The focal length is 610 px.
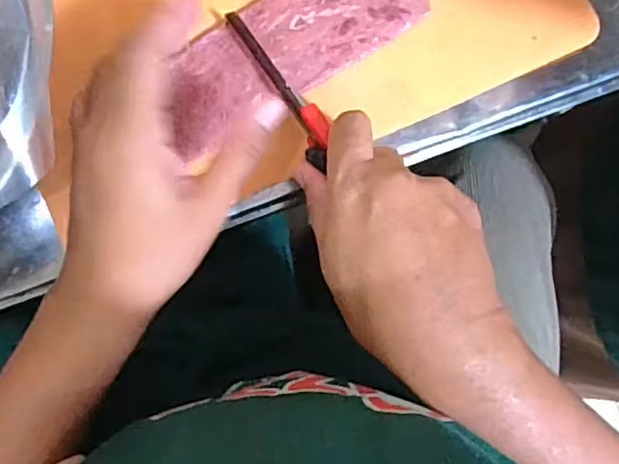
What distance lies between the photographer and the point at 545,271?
1.796 ft

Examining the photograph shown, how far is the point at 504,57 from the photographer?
1.250 ft

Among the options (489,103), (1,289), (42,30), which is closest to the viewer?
(42,30)

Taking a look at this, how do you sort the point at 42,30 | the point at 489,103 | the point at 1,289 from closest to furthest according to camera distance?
the point at 42,30, the point at 1,289, the point at 489,103

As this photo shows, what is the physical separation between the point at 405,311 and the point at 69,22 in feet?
0.80

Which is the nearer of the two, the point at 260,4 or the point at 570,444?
the point at 570,444

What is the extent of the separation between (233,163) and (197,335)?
187 millimetres

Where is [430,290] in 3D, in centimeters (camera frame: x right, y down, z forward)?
(5.3, 2.5, 27.4)

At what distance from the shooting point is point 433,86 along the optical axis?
0.38 meters

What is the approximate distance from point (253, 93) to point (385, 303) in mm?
151

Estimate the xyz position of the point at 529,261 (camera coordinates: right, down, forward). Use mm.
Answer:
(185, 24, 537)

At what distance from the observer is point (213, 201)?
0.29m

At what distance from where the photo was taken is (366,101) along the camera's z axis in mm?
367

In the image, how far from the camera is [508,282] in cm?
53.1

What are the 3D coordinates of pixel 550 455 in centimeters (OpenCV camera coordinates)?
(10.2, 9.5, 27.2)

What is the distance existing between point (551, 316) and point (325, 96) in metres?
0.31

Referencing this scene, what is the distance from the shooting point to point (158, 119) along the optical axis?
0.904 feet

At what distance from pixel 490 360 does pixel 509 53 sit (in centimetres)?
20.3

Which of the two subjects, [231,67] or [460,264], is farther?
[231,67]

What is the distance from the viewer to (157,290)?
286mm

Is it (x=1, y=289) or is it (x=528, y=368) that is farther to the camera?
(x=1, y=289)

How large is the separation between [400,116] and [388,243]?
117 mm

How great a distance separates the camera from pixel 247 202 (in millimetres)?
355
